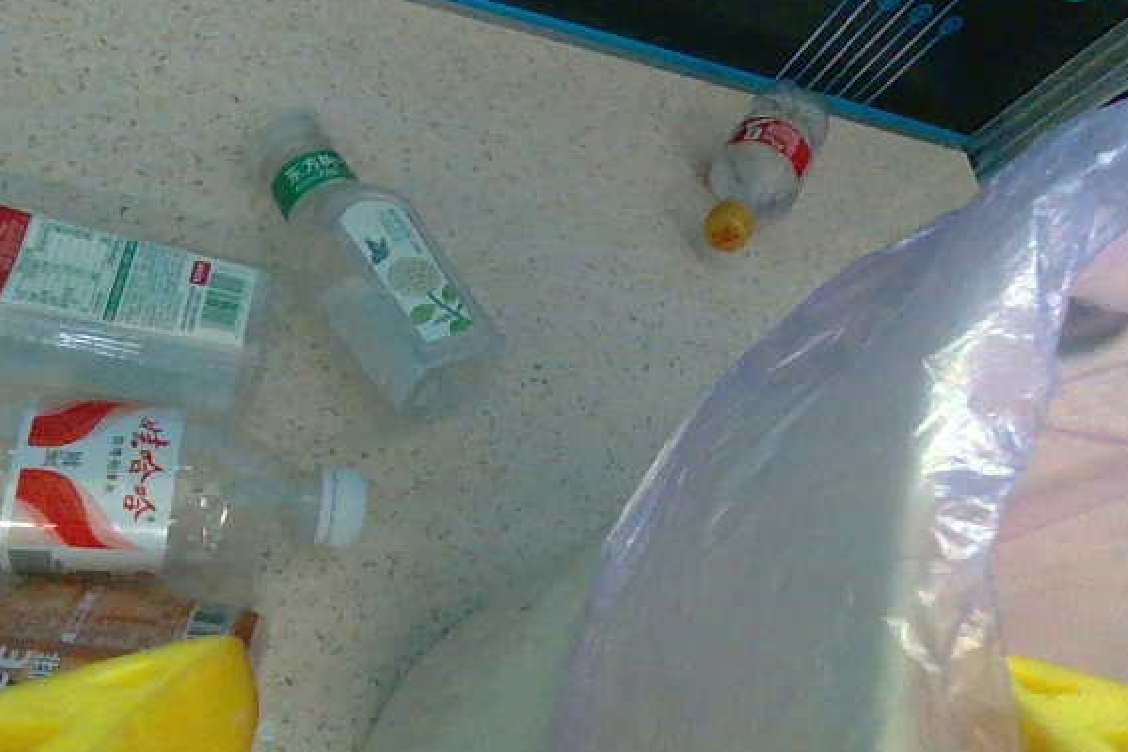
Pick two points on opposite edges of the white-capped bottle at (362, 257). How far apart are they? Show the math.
True size ≈ 6.0 cm
Opposite edges: (316, 289), (419, 219)
Apparent size = sqrt((419 - 316)^2 + (289 - 219)^2) = 125 px
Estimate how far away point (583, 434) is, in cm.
42.6
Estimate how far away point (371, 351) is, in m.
0.359
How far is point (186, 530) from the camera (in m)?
0.273
